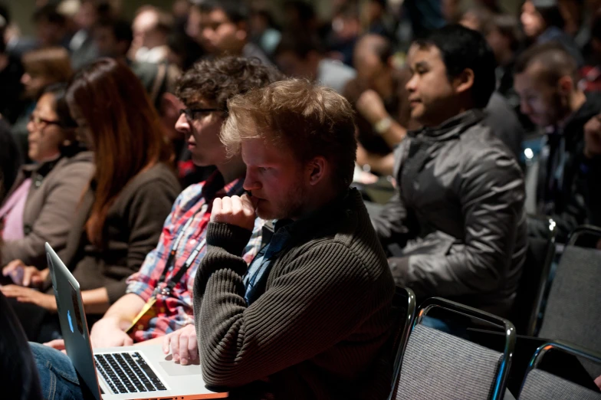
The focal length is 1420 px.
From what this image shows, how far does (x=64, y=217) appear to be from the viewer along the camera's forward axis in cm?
611

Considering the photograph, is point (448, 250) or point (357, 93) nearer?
point (448, 250)

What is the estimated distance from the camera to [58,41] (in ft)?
53.5

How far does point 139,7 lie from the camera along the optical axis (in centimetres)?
2307

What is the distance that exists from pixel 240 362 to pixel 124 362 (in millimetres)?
670

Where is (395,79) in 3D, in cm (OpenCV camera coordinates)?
(71, -90, 1056)

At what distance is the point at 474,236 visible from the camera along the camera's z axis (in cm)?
498

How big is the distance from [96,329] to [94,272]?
0.90 metres

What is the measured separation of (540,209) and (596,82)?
150cm

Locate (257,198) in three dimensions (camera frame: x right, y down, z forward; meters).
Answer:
(-0.12, -0.01, 3.77)

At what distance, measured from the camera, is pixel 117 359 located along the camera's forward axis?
13.0 ft

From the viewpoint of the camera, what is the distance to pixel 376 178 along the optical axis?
8497mm

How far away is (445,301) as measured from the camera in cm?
378

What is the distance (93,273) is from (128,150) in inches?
20.1

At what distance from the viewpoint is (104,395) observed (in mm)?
3485

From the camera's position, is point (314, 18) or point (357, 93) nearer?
point (357, 93)

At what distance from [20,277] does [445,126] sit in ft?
6.29

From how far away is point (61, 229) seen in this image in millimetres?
6046

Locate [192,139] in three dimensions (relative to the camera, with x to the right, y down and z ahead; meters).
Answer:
(-0.36, -0.20, 4.77)

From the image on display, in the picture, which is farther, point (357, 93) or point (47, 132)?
point (357, 93)

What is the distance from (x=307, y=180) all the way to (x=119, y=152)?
2.19 metres

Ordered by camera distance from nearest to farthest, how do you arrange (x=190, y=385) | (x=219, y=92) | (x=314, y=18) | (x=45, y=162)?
(x=190, y=385) < (x=219, y=92) < (x=45, y=162) < (x=314, y=18)

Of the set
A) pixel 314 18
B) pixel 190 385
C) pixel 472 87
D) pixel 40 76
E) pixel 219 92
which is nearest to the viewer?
pixel 190 385
